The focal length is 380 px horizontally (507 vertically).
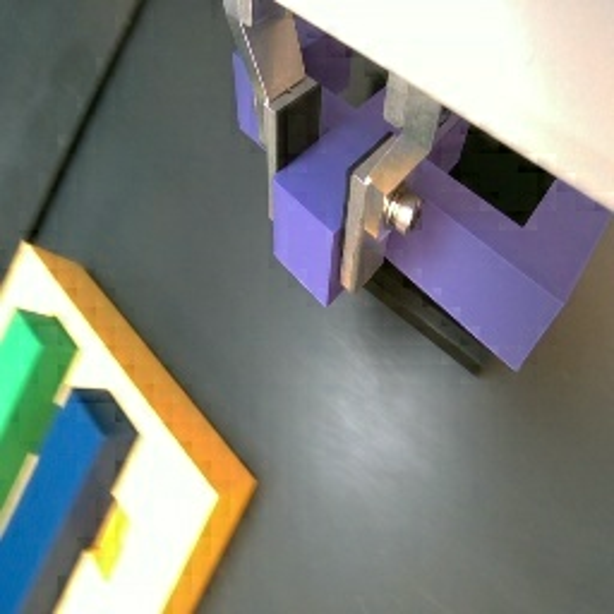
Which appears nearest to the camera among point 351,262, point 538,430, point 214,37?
point 351,262

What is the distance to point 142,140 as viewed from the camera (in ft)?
1.14

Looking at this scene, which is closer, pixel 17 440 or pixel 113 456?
pixel 113 456

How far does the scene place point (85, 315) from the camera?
0.27m

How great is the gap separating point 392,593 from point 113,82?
41.3cm

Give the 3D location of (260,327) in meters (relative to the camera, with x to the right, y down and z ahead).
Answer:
(-0.029, 0.010, 0.276)

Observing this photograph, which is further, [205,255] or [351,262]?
[205,255]

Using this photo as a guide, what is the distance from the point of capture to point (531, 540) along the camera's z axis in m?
0.20

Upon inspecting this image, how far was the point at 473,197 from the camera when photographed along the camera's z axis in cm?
14.4

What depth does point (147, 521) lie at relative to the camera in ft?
0.73

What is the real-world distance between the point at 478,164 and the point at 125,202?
293 mm

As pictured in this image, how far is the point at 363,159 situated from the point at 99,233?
29.2 cm

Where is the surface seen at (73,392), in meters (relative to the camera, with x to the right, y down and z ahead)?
(-0.135, 0.037, 0.222)

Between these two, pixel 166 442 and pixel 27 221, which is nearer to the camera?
pixel 166 442

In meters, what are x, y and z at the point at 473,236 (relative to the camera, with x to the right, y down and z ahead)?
(0.063, -0.020, 0.135)

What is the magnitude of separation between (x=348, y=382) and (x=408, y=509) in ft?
0.22

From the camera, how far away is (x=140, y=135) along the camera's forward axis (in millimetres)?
350

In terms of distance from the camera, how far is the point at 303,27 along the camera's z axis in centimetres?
20.2

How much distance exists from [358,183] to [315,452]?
0.542ft

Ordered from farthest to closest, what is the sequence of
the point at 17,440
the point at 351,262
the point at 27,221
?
the point at 27,221
the point at 17,440
the point at 351,262

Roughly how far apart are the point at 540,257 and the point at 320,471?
6.47 inches

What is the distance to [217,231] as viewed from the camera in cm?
30.3

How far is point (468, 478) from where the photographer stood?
0.21 meters
